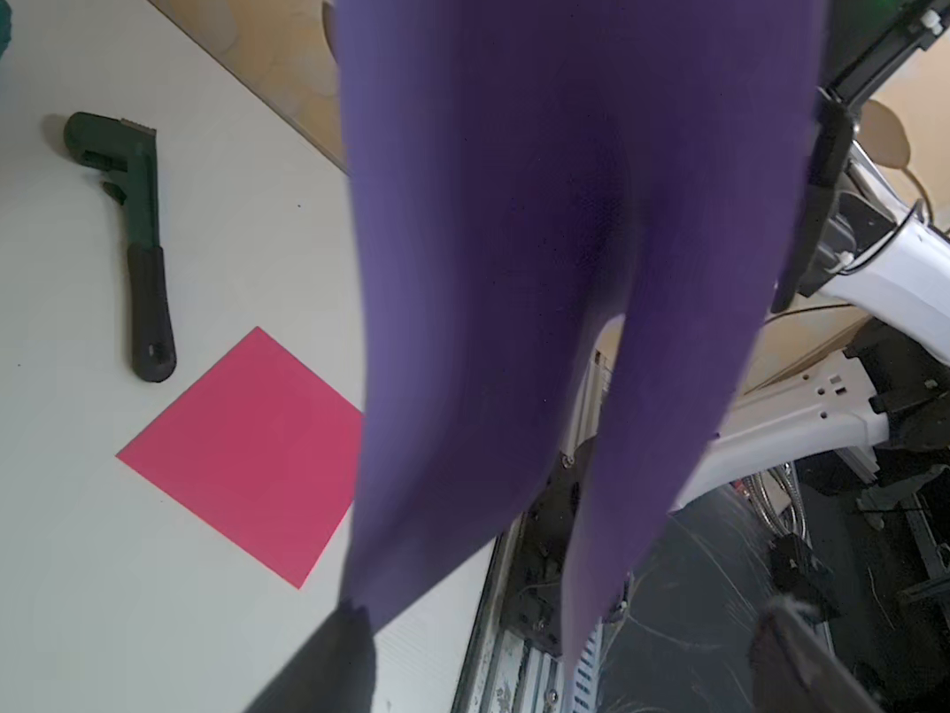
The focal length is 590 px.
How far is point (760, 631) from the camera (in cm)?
9.3
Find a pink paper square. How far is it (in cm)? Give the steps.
Location: (251, 450)
Endpoints: (208, 523), (315, 375)
Apparent size = √((315 - 208)² + (523 - 375)²) = 183 px
Actual size ≈ 13.6 cm
Depth = focal length · actual size / apparent size = 590 · 13.6 / 183 = 43.8 cm
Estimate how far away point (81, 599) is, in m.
0.332
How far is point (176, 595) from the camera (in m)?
0.362
